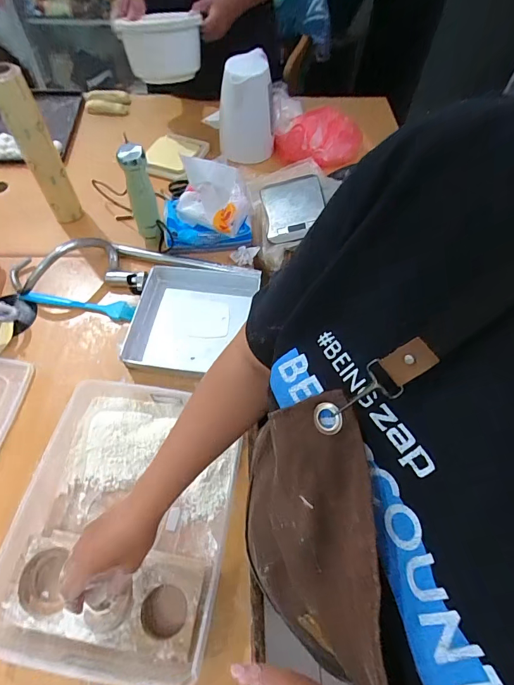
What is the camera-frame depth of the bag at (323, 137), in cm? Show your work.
Edge pixels: (275, 138), (362, 137)
Physical size across the view: about 24.3 cm
Apparent size = sqrt((362 - 275)^2 + (138 - 137)^2) = 87 px
Focal length: about 380 px
Distance from the camera = focal length * physical size / apparent size = 380 * 24.3 / 87 = 106.1 cm
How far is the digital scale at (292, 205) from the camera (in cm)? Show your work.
Edge pixels: (264, 215), (325, 202)
Physical size across the view: about 14.2 cm
Apparent size = sqrt((325 - 264)^2 + (215 - 202)^2) = 62 px
Distance from the camera = focal length * physical size / apparent size = 380 * 14.2 / 62 = 87.0 cm
